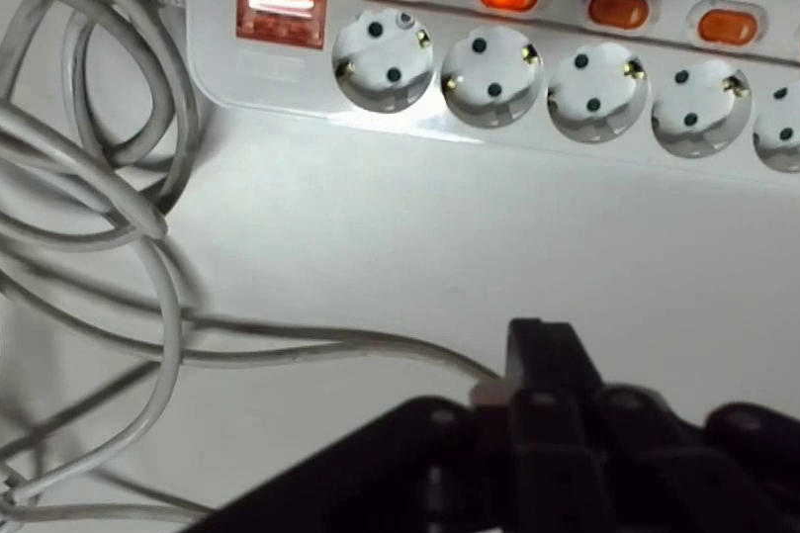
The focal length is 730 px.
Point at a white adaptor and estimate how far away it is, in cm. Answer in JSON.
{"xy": [382, 53], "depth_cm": 28.8}
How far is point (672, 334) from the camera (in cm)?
38.4
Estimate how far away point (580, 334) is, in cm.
38.4
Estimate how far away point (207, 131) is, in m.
0.327
